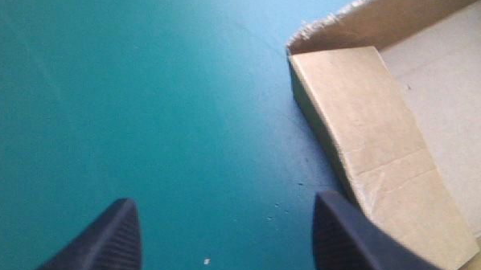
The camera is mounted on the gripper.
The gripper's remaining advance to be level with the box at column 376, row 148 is 15.5cm.
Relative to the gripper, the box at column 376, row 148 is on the right.
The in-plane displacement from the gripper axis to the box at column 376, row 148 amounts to 11.0cm to the right and 4.7cm down.
